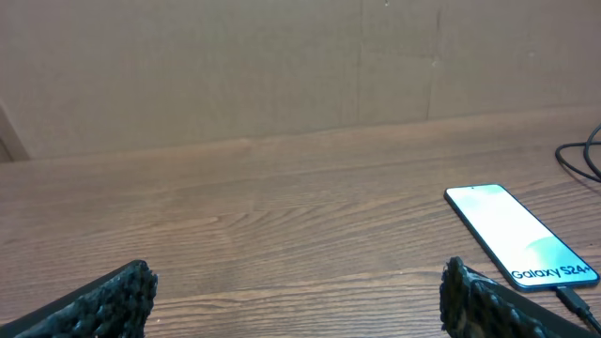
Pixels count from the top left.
Tell me if the phone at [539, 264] is further right than the fingers. Answer yes or no.
Answer:
yes
distance camera the phone
Answer in m. Leave out the unit.
Answer:
0.287
